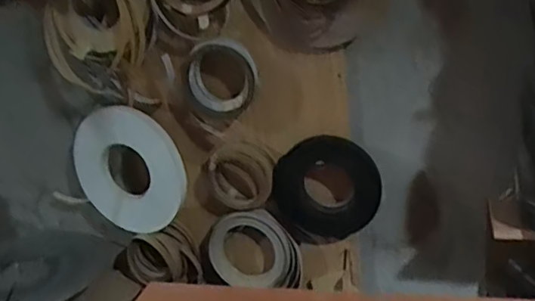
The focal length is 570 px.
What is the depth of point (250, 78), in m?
1.384
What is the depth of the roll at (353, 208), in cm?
144.3
